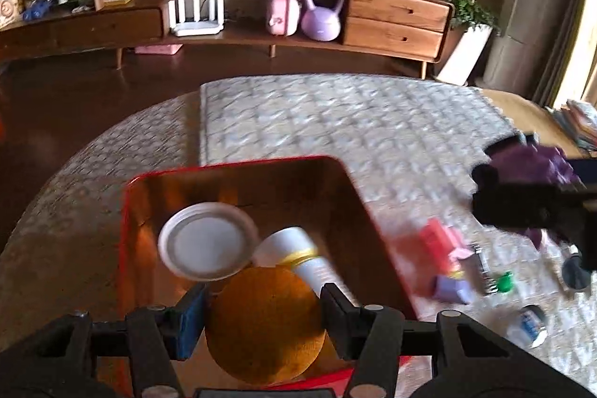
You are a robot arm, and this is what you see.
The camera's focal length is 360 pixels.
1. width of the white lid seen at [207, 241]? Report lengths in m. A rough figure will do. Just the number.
0.08
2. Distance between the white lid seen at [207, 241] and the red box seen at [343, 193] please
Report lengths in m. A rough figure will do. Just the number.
0.12
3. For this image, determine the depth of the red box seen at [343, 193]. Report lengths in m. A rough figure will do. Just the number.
0.30
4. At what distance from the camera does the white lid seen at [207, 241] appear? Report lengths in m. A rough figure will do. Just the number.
0.28
